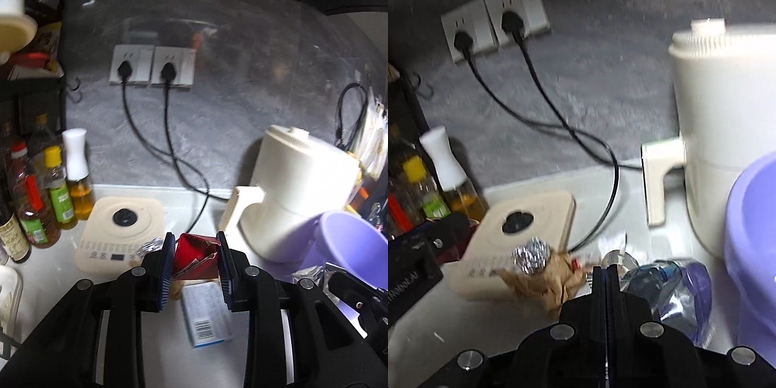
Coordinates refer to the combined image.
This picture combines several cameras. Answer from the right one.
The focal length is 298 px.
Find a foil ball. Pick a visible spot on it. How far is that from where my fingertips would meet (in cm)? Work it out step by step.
Where the fingertips would meet: at (603, 277), depth ≈ 12.9 cm
Foil ball: at (531, 251), depth ≈ 34.6 cm
Ahead = object depth - fingertip depth = 34.6 - 12.9 = 21.7 cm
Right of the fingertips ≈ -8.4 cm
Down from the fingertips ≈ 3.0 cm
Distance = √(ahead² + right² + down²) = √(21.7² + (-8.4)² + 3.0²) = 23.5 cm
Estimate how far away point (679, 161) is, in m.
0.342
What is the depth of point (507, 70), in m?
0.432
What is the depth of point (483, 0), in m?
0.361
